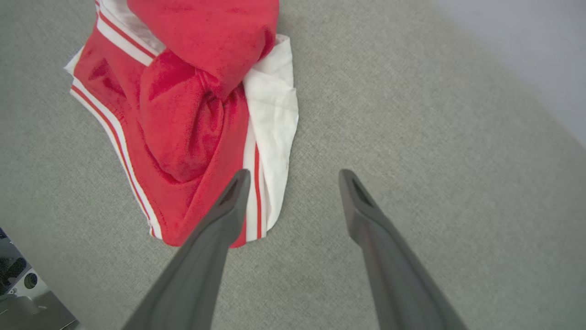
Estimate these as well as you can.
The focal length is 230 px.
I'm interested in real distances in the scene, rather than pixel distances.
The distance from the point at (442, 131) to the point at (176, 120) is 23.3 centimetres.
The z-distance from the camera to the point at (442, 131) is 21.4 centimetres.
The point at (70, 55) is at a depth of 19.8 centimetres.
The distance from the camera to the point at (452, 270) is 19.6 centimetres.
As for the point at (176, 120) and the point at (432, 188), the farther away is the point at (432, 188).
